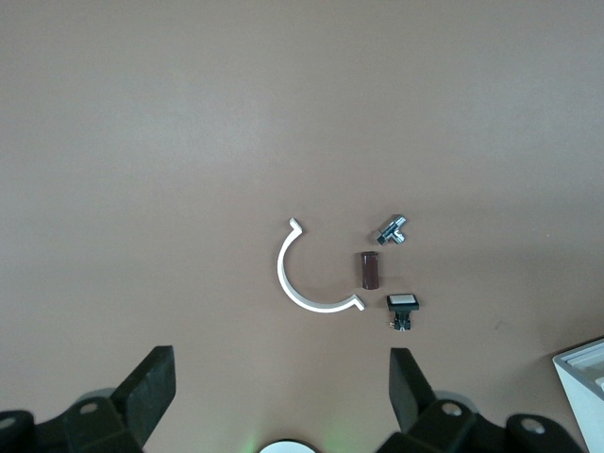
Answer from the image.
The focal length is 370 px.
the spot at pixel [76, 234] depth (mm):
667
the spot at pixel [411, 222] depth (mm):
622
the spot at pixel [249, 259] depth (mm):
653
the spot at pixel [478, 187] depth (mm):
605
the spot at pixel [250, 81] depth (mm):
597
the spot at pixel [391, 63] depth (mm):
578
